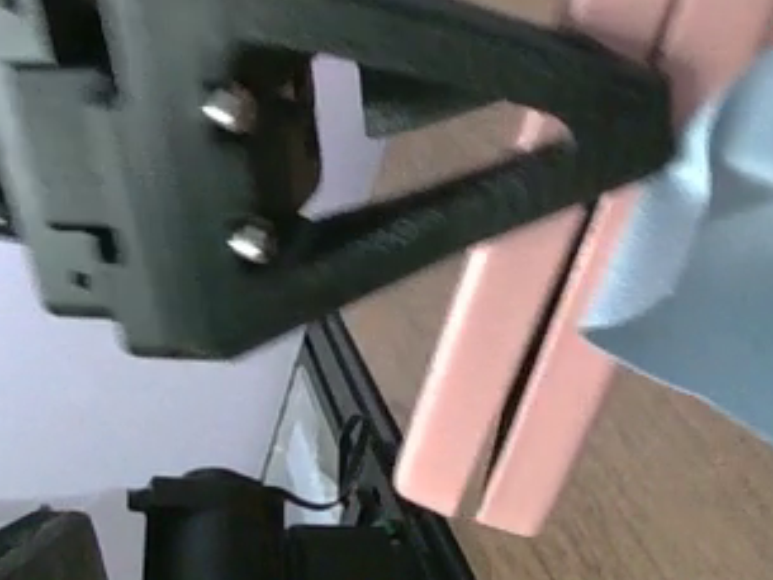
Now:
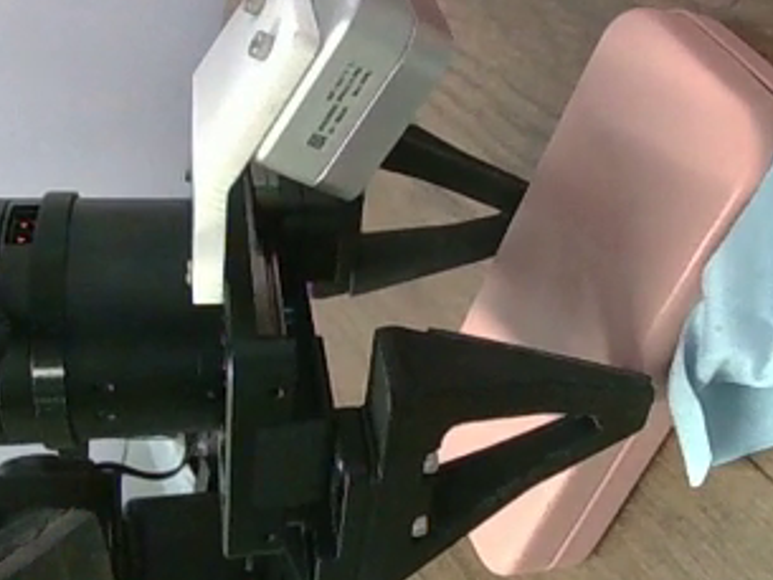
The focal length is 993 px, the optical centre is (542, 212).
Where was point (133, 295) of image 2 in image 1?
moved
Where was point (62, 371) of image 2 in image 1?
moved
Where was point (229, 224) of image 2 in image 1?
moved
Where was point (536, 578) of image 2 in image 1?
out of view
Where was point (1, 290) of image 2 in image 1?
moved
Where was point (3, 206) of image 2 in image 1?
moved
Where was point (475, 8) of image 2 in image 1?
hidden
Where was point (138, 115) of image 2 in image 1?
hidden
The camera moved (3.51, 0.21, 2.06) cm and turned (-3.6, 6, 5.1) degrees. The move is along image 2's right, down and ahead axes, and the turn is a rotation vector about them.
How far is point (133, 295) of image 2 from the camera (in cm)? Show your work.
In image 1: it moved, so can't triangulate
Depth by eye: about 21.4 cm
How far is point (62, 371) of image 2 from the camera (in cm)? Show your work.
In image 1: it moved, so can't triangulate
Depth by eye: about 20.9 cm
